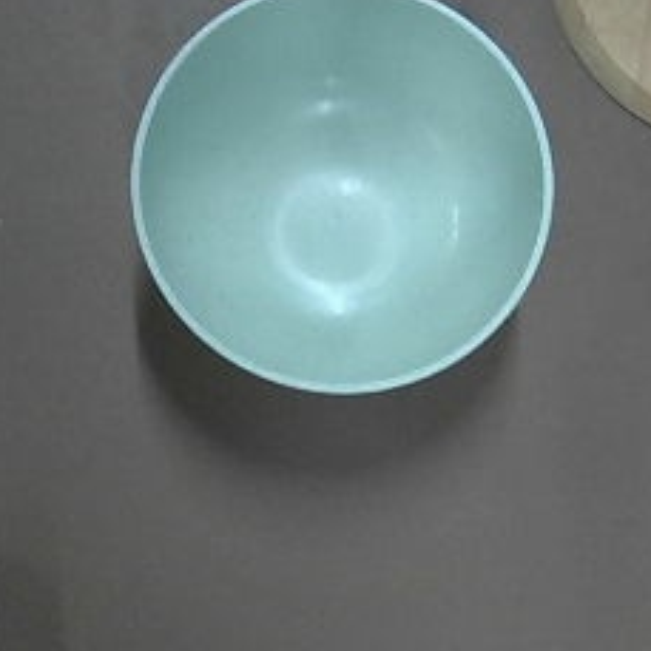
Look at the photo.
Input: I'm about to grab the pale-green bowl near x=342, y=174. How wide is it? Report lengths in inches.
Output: 5.2 in
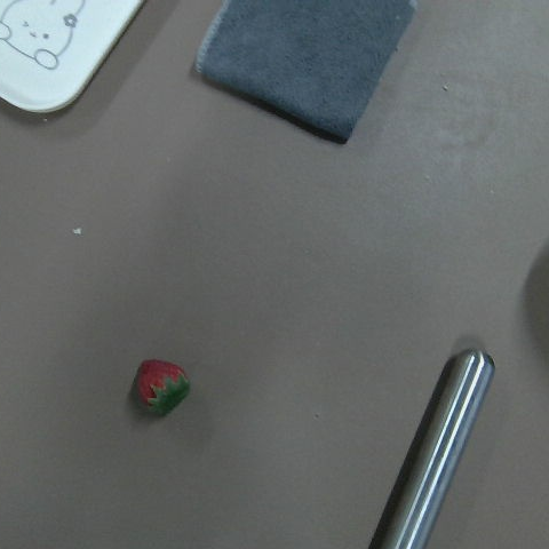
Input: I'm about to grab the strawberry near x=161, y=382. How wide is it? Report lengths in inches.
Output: 1.4 in
